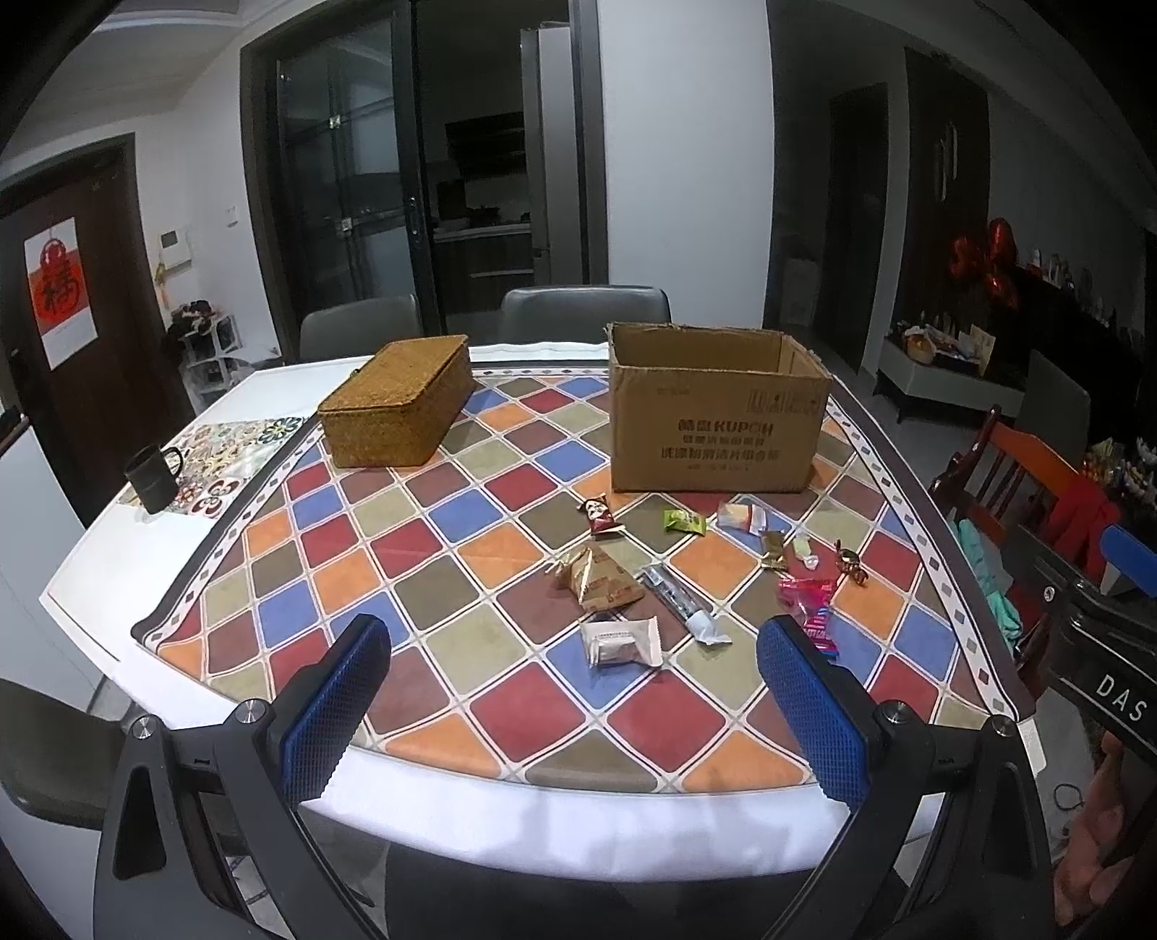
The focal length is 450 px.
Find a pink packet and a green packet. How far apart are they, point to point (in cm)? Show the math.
Pink packet: at (805, 595), depth ≈ 33.8 cm
Green packet: at (680, 520), depth ≈ 44.0 cm
Difference in the image plane ≈ 10.8 cm
Depth difference = 44.0 − 33.8 = 10.2 cm
Total distance = √(difference in the image plane² + depth difference²) = √(10.8² + 10.2²) = 14.9 cm
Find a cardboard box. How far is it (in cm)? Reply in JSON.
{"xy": [709, 409], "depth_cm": 42.2}
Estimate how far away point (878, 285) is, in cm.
211.6
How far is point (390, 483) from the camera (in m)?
0.536
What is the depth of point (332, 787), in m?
0.245
